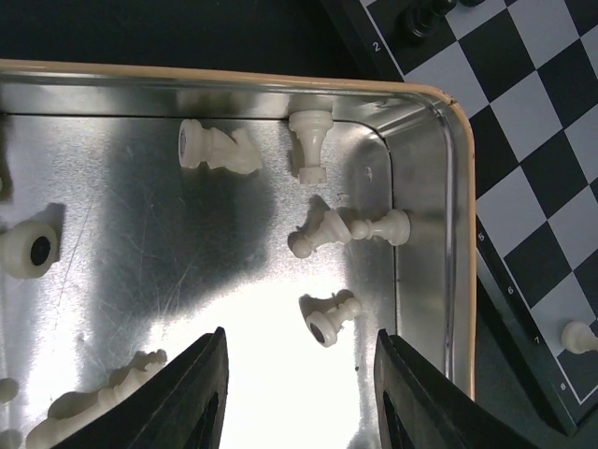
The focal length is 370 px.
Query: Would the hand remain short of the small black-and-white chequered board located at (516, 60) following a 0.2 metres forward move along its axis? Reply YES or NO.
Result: NO
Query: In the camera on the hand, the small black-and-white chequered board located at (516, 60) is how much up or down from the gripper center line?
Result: Target offset 0.068 metres up.
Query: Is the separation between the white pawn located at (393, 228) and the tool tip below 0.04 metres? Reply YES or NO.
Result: NO
